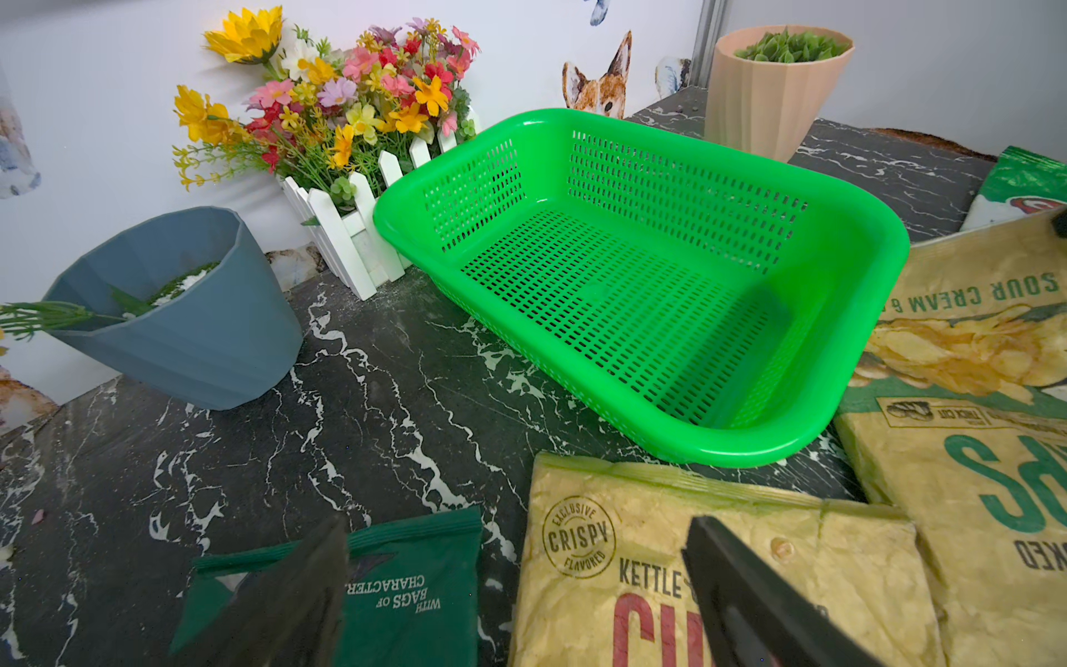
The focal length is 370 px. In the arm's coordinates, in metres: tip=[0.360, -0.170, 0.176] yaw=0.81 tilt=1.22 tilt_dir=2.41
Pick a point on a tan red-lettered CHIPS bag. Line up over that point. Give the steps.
Tan red-lettered CHIPS bag: pixel (606, 607)
Spot straight below the gripper: (548, 624)
Error right in the picture: about 0.033 m
Error up in the picture: about 0.006 m
Picture right, in the arm's axes = (cos(yaw), sin(yaw)) = (cos(0.81), sin(0.81)) = (0.689, 0.724)
Picture up, in the arm's axes = (-sin(yaw), cos(yaw)) = (-0.724, 0.689)
Move = error right * picture right + error up * picture up = 0.033 * (0.689, 0.724) + 0.006 * (-0.724, 0.689) = (0.018, 0.028) m
Goal = tip + move = (0.360, -0.170) + (0.018, 0.028) = (0.378, -0.142) m
Distance to move = sqrt(0.018^2 + 0.028^2) = 0.033 m
Already lined up (within 0.02 m)? 0.033 >= 0.02, so no
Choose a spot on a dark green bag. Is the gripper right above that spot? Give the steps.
Dark green bag: pixel (409, 615)
Spot straight below the gripper: (548, 624)
Error right in the picture: about -0.078 m
Error up in the picture: about 0.005 m
Picture right, in the arm's axes = (cos(yaw), sin(yaw)) = (cos(0.81), sin(0.81)) = (0.689, 0.724)
Picture up, in the arm's axes = (-sin(yaw), cos(yaw)) = (-0.724, 0.689)
Move = error right * picture right + error up * picture up = -0.078 * (0.689, 0.724) + 0.005 * (-0.724, 0.689) = (-0.057, -0.053) m
Goal = tip + move = (0.360, -0.170) + (-0.057, -0.053) = (0.303, -0.223) m
Distance to move = sqrt((-0.057)^2 + (-0.053)^2) = 0.078 m
Lined up (within 0.02 m)? 0.078 >= 0.02, so no
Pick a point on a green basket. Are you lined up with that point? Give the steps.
Green basket: pixel (687, 272)
Spot straight below the gripper: (548, 624)
Error right in the picture: about 0.157 m
Error up in the picture: about 0.274 m
Picture right, in the arm's axes = (cos(yaw), sin(yaw)) = (cos(0.81), sin(0.81)) = (0.689, 0.724)
Picture up, in the arm's axes = (-sin(yaw), cos(yaw)) = (-0.724, 0.689)
Move = error right * picture right + error up * picture up = 0.157 * (0.689, 0.724) + 0.274 * (-0.724, 0.689) = (-0.090, 0.302) m
Goal = tip + move = (0.360, -0.170) + (-0.090, 0.302) = (0.270, 0.132) m
Distance to move = sqrt((-0.090)^2 + 0.302^2) = 0.315 m
Lined up (within 0.02 m)? 0.315 >= 0.02, so no
